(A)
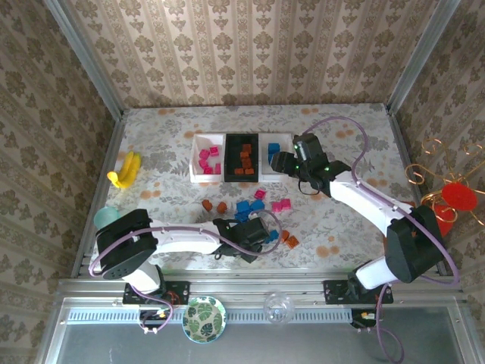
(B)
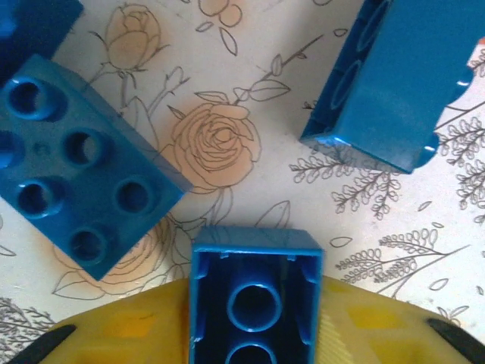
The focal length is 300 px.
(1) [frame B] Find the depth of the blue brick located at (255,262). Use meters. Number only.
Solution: 0.082
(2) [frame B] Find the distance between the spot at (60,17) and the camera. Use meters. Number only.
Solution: 0.079
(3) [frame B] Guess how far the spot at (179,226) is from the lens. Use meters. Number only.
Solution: 0.092
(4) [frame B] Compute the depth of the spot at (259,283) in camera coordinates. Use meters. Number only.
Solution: 0.071
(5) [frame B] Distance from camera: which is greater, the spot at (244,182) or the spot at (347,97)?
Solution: spot at (244,182)
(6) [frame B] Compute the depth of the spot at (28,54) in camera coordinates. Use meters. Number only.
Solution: 0.077
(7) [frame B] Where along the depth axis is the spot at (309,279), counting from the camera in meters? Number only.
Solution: 0.072
